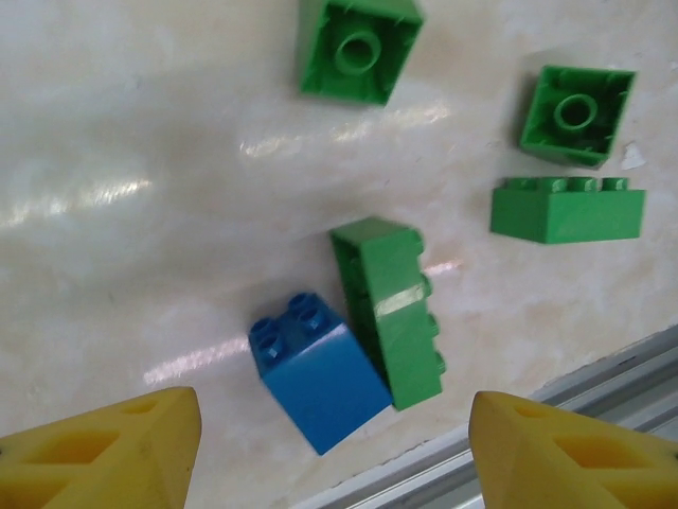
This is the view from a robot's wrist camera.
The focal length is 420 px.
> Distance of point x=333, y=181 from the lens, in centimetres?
15.4 centimetres
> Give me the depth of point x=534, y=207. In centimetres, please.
15.6 centimetres
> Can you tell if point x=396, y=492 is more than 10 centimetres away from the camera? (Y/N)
Y
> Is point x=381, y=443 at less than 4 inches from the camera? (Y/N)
N
